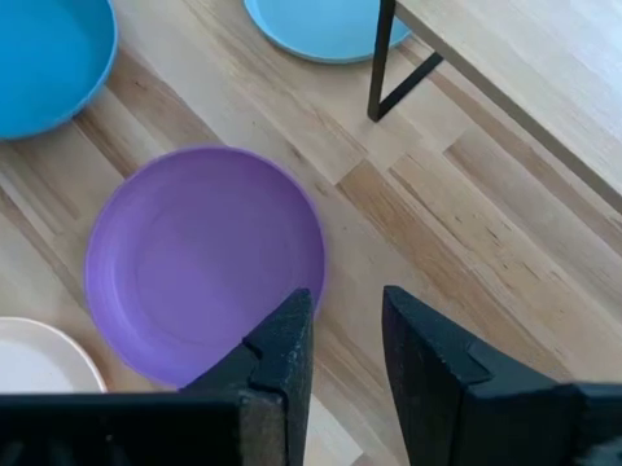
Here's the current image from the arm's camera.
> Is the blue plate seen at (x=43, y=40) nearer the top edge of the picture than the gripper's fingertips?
yes
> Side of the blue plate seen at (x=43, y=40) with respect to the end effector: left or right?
left
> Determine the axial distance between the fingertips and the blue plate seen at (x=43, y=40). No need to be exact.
35 cm
